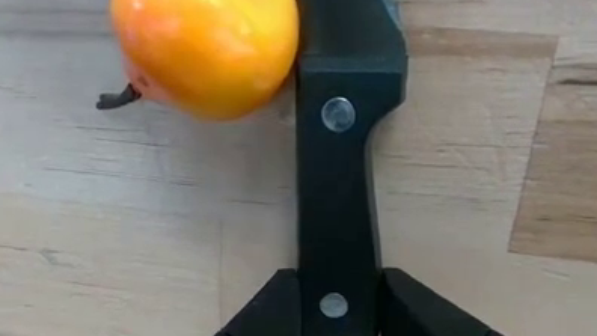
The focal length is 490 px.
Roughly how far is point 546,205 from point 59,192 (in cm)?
10.7

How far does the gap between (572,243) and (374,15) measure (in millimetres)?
61

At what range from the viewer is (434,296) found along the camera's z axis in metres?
0.088

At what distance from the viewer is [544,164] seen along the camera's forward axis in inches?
3.72

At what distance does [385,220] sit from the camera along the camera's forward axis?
10.3 cm

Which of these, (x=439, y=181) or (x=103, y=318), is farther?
(x=103, y=318)

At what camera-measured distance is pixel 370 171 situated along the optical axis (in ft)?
0.300

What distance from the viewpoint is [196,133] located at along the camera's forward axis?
10.4 cm

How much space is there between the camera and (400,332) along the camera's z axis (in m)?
0.083

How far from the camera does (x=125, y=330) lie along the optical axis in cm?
12.4

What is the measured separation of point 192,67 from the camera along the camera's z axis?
72 mm

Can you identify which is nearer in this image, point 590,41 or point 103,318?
point 590,41

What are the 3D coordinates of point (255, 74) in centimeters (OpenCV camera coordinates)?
(-0.7, -1.4, 7.6)

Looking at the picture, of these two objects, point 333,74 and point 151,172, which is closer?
point 333,74

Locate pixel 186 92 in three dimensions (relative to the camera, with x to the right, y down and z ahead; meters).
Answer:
(-0.017, -0.011, 0.076)

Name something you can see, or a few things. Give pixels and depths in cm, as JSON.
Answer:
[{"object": "black knife handle", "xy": [345, 157], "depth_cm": 8.9}, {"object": "orange stemmed fruit", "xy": [205, 21], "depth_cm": 7.0}]

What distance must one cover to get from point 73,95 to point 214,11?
52 mm

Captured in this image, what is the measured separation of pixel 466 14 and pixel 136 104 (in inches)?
2.67
